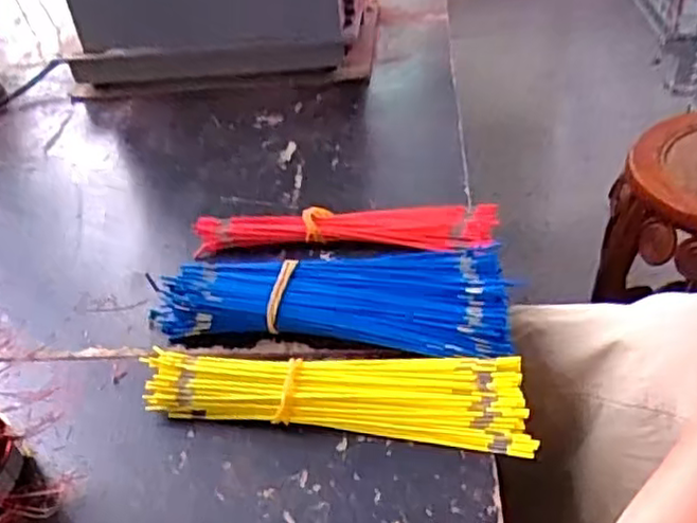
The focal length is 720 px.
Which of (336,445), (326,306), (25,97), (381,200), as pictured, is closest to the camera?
(336,445)

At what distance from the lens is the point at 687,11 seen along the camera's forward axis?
5.892ft

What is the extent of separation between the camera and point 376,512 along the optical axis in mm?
382

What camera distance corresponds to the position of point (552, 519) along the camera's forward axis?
503 mm

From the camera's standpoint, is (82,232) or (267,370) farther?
(82,232)

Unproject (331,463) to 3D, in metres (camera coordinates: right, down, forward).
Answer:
(-0.011, 0.121, 0.413)

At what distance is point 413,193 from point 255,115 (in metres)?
0.230

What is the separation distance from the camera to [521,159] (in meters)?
1.752

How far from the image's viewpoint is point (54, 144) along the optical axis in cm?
80.8

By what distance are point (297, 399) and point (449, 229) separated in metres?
0.218

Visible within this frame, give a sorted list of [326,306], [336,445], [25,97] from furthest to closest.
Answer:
[25,97] → [326,306] → [336,445]

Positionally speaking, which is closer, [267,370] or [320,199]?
[267,370]

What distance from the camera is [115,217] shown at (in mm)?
656

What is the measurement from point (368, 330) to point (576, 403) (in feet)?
0.520

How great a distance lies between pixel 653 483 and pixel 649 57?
6.589 feet

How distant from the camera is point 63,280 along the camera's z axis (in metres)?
0.594

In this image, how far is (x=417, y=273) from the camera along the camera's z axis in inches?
20.00

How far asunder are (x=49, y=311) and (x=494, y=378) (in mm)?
348

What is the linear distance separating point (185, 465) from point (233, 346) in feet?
0.349

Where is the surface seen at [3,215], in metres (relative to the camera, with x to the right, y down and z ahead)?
(-0.330, -0.039, 0.704)

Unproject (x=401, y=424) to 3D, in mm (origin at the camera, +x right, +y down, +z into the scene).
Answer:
(32, 100, 424)

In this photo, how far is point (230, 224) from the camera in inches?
23.79

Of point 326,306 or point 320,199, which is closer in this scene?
point 326,306
